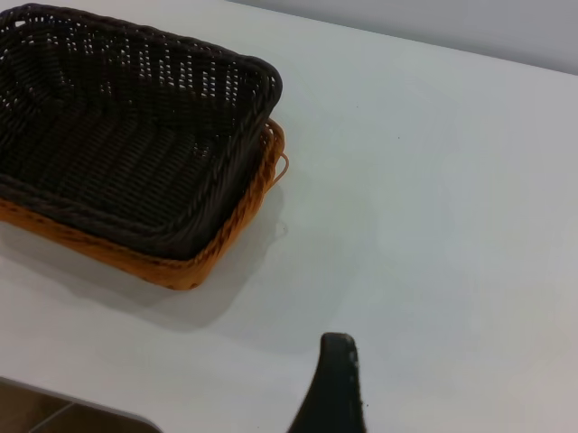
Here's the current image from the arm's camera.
foreground pick, the black basket seen at column 125, row 135 vs the spot at pixel column 306, row 349 ... the spot at pixel column 306, row 349
Distance (the brown basket seen at column 217, row 252, the black basket seen at column 125, row 135) ... 8.9in
range to the brown basket seen at column 217, row 252 ... 18.1in
